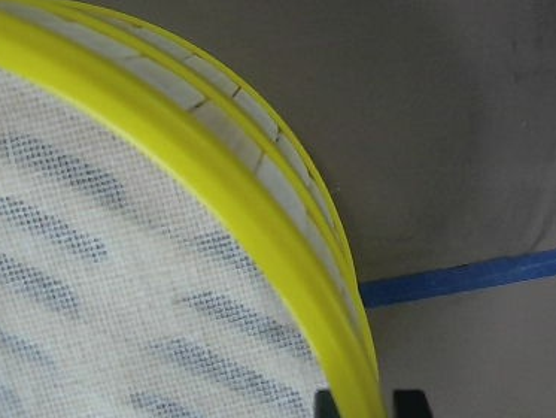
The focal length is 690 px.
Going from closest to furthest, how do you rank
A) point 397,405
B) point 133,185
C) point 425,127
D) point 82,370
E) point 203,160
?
point 203,160 → point 397,405 → point 133,185 → point 82,370 → point 425,127

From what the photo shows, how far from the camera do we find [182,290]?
181mm

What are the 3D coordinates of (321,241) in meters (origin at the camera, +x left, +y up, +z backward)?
(-0.008, -0.006, -0.133)

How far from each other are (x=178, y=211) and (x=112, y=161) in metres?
0.02

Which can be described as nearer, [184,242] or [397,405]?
[397,405]

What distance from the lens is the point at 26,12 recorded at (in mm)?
121

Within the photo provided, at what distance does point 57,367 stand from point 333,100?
11.8cm

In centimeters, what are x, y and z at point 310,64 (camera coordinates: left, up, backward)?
(-1.1, 4.8, -22.9)

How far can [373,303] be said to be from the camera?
24.9 centimetres

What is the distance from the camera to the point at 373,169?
0.778 ft

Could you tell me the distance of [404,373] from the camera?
0.837ft

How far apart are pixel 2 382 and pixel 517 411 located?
0.586ft

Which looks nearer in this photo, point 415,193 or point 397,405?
point 397,405

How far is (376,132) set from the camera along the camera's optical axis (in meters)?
0.23

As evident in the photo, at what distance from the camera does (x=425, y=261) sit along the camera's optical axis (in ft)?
0.80

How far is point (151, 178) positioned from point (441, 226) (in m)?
0.12

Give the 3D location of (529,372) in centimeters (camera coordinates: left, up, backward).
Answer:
(-9.4, -6.1, -25.4)

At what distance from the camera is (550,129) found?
232 mm

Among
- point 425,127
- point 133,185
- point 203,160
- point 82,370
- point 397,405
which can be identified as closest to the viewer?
point 203,160

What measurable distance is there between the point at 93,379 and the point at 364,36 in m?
0.14

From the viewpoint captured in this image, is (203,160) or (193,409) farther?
(193,409)

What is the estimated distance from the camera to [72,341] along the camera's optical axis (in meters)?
0.19

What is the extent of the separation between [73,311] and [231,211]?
0.285 ft
